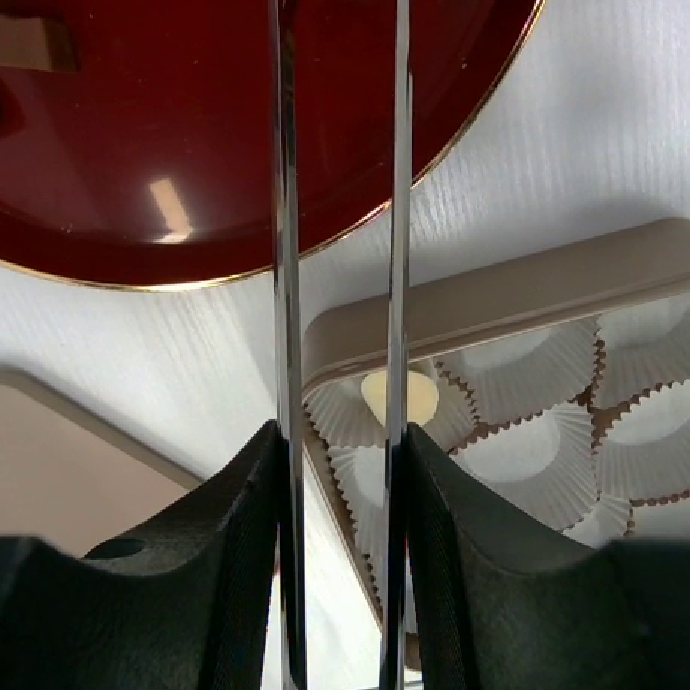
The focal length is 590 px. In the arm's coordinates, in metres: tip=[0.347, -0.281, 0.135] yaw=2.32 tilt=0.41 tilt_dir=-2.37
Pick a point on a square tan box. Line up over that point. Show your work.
Square tan box: pixel (663, 258)
Going straight down, the gripper lands at: (346, 281)
Offset right in the picture: about 0.114 m
Offset up in the picture: about 0.023 m
Picture right, in the arm's axes = (cos(yaw), sin(yaw)) = (cos(2.32), sin(2.32)) = (-0.681, 0.732)
Picture up, in the arm's axes = (-sin(yaw), cos(yaw)) = (-0.732, -0.681)
Move = offset right * picture right + offset up * picture up = 0.114 * (-0.681, 0.732) + 0.023 * (-0.732, -0.681) = (-0.094, 0.068) m
Goal = tip + move = (0.347, -0.281) + (-0.094, 0.068) = (0.253, -0.213) m
Length of the move = sqrt((-0.094)^2 + 0.068^2) = 0.116 m
Lined up already (within 0.02 m)? 0.116 >= 0.02, so no
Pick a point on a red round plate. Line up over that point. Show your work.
Red round plate: pixel (118, 172)
Going straight down, the gripper lands at: (346, 281)
Offset right in the picture: about -0.089 m
Offset up in the picture: about 0.046 m
Picture right, in the arm's axes = (cos(yaw), sin(yaw)) = (cos(2.32), sin(2.32)) = (-0.681, 0.732)
Picture up, in the arm's axes = (-sin(yaw), cos(yaw)) = (-0.732, -0.681)
Move = offset right * picture right + offset up * picture up = -0.089 * (-0.681, 0.732) + 0.046 * (-0.732, -0.681) = (0.027, -0.096) m
Goal = tip + move = (0.347, -0.281) + (0.027, -0.096) = (0.374, -0.377) m
Length of the move = sqrt(0.027^2 + (-0.096)^2) = 0.100 m
Lined up already (within 0.02 m)? 0.100 >= 0.02, so no
